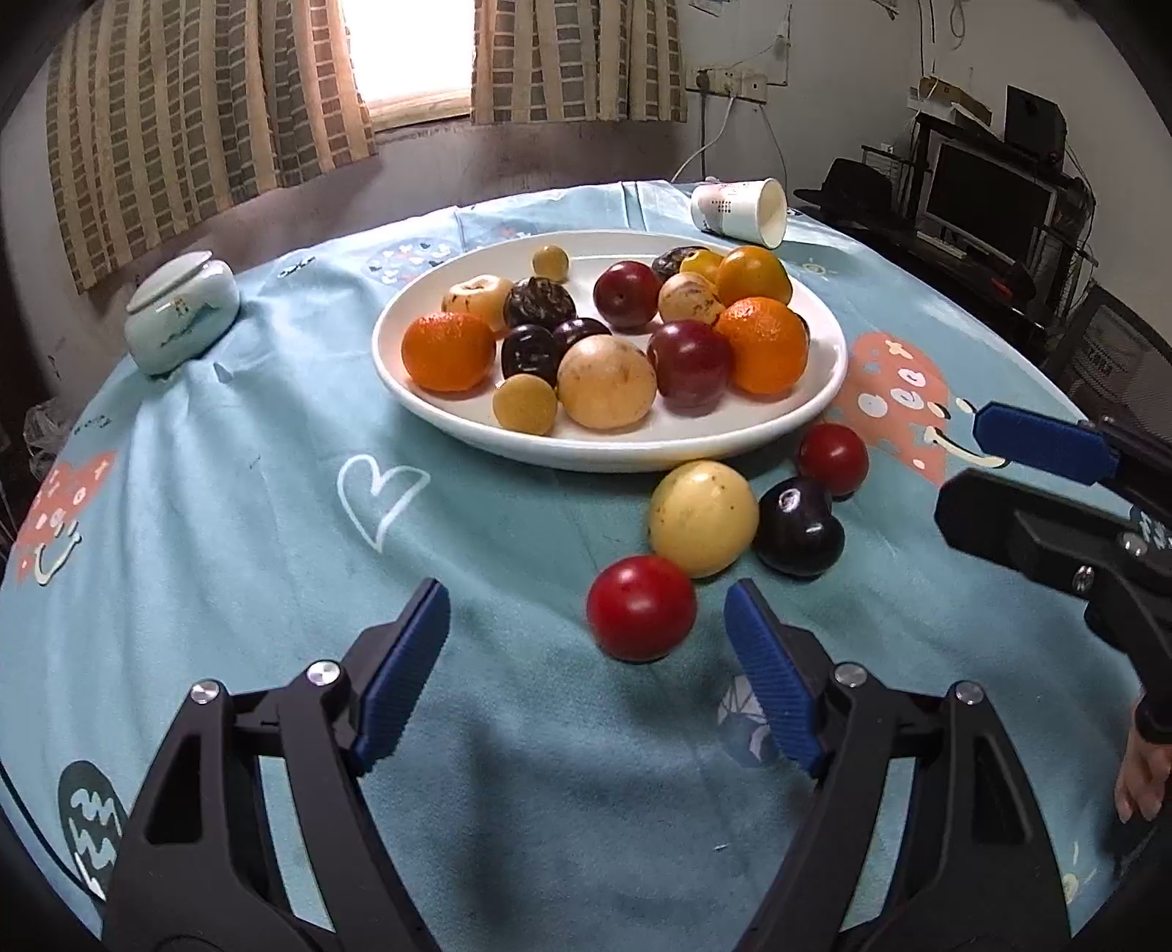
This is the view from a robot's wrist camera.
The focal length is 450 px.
### The paper cup at x=738, y=209 and the red fruit at x=641, y=603: distance?
[a] 16 in
[b] 9 in
a

### From the camera's point of view, is the red fruit at x=641, y=603 or the paper cup farther away?
[a] the paper cup
[b] the red fruit
a

